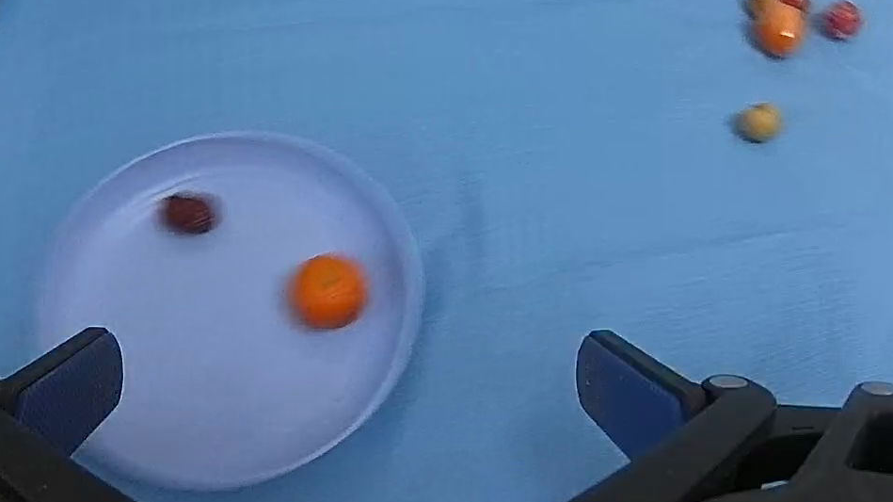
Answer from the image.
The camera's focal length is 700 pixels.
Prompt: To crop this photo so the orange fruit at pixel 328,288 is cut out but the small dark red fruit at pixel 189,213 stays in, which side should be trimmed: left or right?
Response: right

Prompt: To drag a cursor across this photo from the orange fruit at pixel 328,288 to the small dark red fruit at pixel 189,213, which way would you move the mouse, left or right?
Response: left

